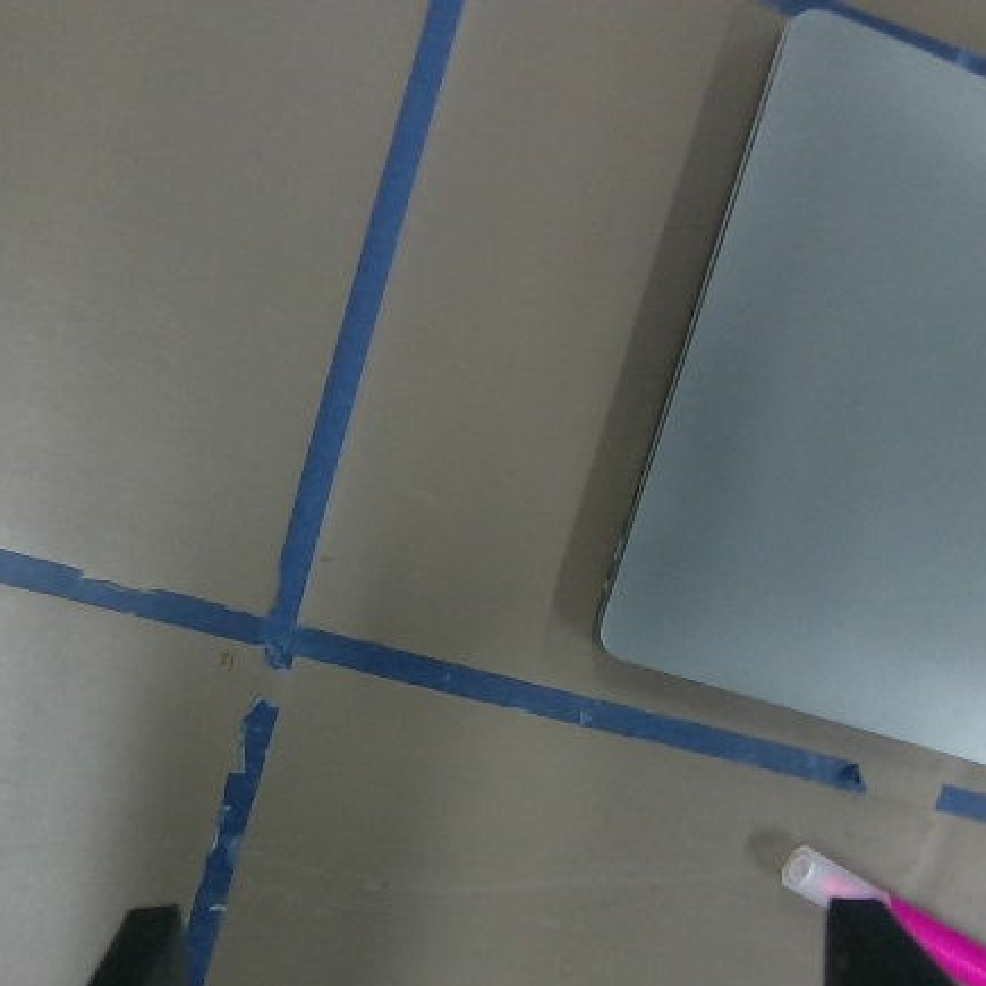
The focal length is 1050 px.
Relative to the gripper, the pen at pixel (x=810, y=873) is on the right.
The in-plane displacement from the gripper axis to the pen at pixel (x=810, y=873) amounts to 12.6 centimeters to the right and 7.9 centimeters down.
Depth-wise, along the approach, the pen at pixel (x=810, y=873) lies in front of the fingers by 20.1 centimeters.
